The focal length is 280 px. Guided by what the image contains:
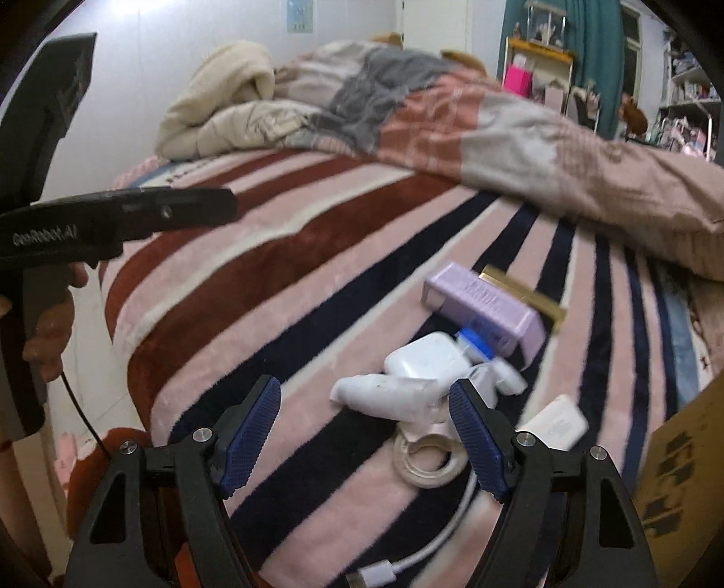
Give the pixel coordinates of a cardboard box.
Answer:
[683,475]

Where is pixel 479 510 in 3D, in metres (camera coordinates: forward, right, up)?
(0.114, 0.066, -0.112)

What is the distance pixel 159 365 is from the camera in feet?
0.567

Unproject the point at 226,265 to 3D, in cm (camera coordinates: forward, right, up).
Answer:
(24.6, -13.0, 4.2)

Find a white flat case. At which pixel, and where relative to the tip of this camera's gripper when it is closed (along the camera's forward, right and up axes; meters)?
(554, 427), offset (0.001, 0.119, -0.037)

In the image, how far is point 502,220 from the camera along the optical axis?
331 millimetres

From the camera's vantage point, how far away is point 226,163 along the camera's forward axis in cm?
46.5

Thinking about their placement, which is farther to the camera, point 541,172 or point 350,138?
point 350,138

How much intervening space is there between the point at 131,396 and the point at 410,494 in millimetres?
216

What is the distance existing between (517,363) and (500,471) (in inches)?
5.24

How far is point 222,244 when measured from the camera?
27.0 centimetres

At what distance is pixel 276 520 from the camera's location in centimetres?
11.2

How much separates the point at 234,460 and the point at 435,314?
18.2 cm

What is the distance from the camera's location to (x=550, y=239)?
308 mm

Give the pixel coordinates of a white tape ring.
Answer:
(428, 462)

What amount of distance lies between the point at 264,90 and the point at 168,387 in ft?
2.186

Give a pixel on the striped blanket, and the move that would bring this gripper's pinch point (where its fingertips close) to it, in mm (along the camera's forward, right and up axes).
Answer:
(317,253), offset (130, -42, 89)

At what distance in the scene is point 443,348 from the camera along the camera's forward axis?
175 millimetres

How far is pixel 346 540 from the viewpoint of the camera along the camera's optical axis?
0.349 feet

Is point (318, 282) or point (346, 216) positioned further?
point (346, 216)

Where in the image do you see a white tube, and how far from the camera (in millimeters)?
[385, 395], 141 millimeters

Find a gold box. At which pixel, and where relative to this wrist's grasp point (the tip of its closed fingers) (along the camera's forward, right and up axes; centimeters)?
[530,294], offset (8.0, 14.5, 4.9)

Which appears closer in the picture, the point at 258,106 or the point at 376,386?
the point at 376,386
